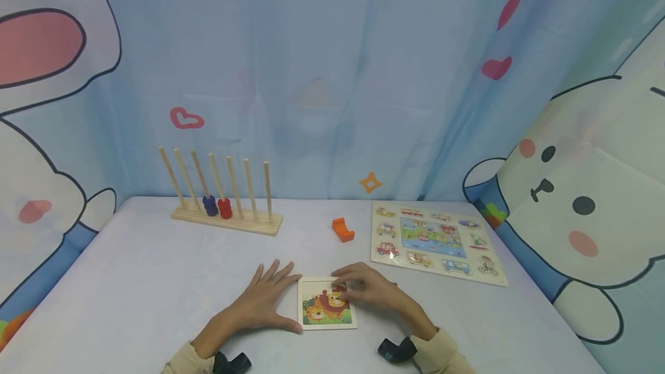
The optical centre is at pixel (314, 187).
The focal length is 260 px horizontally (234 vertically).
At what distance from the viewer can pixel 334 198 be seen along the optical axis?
76.5 cm

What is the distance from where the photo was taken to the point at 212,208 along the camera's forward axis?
642 millimetres

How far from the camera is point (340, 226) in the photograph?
648 mm

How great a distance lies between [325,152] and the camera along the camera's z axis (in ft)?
2.095

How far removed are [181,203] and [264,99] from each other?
37.0 cm

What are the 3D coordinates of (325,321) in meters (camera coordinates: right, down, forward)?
(0.020, 0.277, 0.475)

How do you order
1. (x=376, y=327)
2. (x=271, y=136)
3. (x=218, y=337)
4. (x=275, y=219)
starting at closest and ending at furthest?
(x=218, y=337) < (x=376, y=327) < (x=271, y=136) < (x=275, y=219)

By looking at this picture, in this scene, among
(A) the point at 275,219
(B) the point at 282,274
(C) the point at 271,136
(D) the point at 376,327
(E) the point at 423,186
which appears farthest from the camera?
(E) the point at 423,186

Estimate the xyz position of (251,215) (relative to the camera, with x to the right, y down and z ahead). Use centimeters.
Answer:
(-16.5, 8.3, 66.5)

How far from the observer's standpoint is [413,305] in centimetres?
44.0

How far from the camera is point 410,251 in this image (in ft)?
2.009

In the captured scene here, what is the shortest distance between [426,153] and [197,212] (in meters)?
0.613

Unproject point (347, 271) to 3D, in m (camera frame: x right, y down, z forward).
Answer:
(0.068, 0.193, 0.527)

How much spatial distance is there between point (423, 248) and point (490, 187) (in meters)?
0.327

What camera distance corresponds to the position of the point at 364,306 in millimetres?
486

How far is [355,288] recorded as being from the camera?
53.2 cm

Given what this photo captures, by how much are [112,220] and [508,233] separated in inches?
38.91

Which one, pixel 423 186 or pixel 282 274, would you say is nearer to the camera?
pixel 282 274

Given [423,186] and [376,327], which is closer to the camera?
[376,327]

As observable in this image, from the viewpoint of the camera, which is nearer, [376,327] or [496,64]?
[376,327]

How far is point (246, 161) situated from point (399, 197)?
18.80 inches

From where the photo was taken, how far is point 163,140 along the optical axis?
2.115 ft

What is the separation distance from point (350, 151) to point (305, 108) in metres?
0.169
